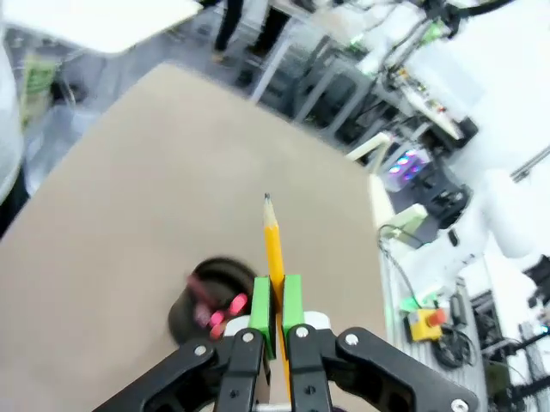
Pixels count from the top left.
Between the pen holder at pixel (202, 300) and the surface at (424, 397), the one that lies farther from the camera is the pen holder at pixel (202, 300).
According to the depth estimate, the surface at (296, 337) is 10.3 centimetres from the camera.
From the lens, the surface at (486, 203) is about 63.2 centimetres away.
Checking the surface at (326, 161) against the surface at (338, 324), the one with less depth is the surface at (338, 324).
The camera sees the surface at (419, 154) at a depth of 255.2 centimetres.
